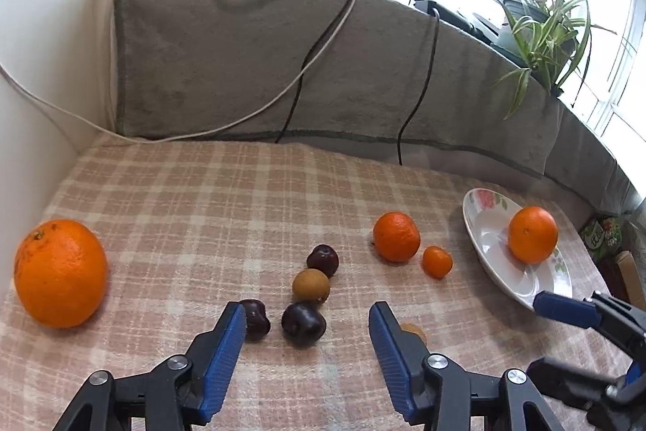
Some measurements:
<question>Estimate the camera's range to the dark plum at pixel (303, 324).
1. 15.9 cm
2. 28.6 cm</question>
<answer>1</answer>
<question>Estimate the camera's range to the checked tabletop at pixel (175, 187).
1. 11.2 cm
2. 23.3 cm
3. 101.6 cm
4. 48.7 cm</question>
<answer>2</answer>
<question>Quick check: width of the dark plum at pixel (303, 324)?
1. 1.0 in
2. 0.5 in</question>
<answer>1</answer>
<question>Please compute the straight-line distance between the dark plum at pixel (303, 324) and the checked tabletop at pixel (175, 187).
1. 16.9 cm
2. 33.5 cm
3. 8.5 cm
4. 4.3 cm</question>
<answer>1</answer>
